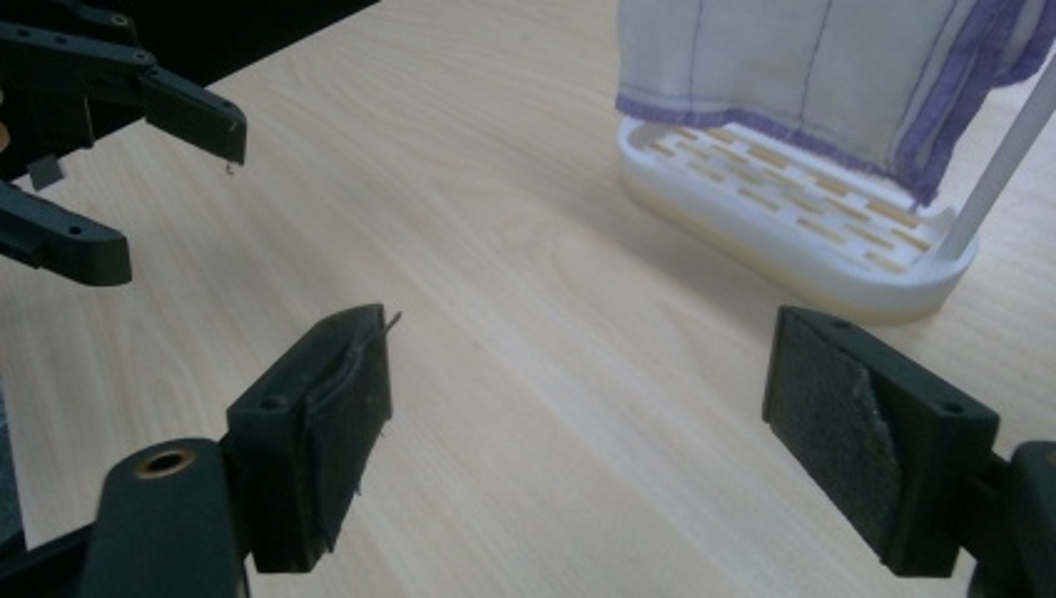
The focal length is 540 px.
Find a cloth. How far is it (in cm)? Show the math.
Pixel: (860, 78)
Edges: (616, 102), (982, 102)
Size in the image = 982 - 616 = 366 px
Actual size ≈ 12.2 cm
Depth = focal length · actual size / size in the image = 540 · 12.2 / 366 = 18.0 cm
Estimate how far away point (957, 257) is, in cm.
19.9
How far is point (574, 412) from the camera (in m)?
0.216
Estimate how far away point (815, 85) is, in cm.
17.6
